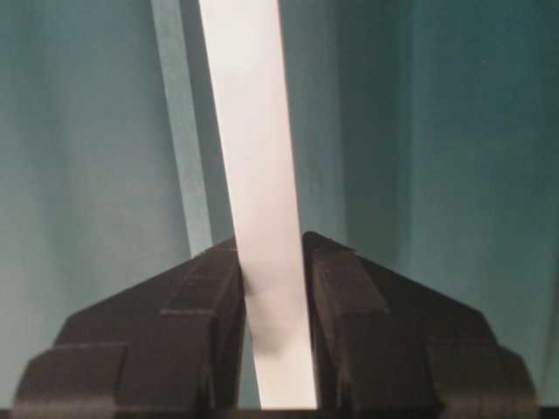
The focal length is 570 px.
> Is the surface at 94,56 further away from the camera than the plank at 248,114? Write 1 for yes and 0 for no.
1
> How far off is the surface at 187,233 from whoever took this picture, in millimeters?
288 mm
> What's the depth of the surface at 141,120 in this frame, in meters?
0.265 m
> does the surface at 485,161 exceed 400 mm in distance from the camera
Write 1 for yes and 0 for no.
0
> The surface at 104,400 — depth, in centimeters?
7.0 cm
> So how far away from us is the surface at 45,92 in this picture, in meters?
0.259 m
